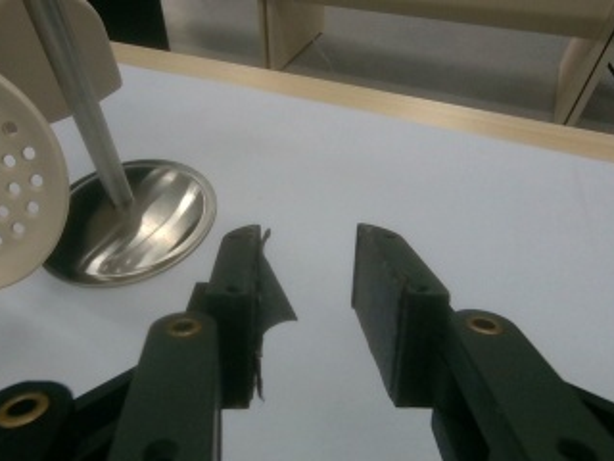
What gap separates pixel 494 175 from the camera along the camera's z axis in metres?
0.375

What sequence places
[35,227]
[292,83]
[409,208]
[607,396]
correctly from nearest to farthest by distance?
1. [35,227]
2. [607,396]
3. [409,208]
4. [292,83]

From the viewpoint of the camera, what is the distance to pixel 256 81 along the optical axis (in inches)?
20.96

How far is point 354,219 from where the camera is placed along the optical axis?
33.8 cm

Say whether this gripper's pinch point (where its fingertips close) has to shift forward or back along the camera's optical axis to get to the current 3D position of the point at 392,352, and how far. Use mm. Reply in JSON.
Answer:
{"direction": "back", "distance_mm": 34}

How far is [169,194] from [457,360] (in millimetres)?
315

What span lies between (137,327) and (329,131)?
262mm

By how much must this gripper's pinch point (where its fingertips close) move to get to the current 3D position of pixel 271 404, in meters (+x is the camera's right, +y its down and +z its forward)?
(-0.019, 0.092, 0.122)

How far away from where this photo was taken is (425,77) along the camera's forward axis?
6.049 feet

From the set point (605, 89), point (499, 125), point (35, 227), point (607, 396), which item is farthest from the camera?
point (605, 89)

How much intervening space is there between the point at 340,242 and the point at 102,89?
21.4cm

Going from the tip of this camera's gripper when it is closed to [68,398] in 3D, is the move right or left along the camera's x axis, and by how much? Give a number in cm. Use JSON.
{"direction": "left", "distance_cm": 3.3}

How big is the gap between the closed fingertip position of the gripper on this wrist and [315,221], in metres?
0.223

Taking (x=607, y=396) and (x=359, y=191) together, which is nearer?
(x=607, y=396)

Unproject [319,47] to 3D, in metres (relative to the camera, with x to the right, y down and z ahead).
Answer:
(0.058, -0.901, 2.059)

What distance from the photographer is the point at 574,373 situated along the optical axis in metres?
0.252

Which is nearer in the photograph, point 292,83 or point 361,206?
point 361,206

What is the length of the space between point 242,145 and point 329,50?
181.6 centimetres

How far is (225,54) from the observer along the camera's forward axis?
72.40 inches

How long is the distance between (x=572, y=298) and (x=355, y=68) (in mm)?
1805

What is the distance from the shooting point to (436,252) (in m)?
0.314

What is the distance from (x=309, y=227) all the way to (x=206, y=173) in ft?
0.383

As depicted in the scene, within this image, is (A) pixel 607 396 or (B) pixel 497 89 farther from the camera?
(B) pixel 497 89

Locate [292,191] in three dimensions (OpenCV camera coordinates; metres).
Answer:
(-0.013, -0.034, 0.361)

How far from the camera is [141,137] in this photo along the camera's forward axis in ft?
1.368

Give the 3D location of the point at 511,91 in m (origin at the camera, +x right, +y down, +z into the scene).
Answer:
(0.822, -0.564, 1.760)

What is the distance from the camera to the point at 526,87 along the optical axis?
178.1 cm
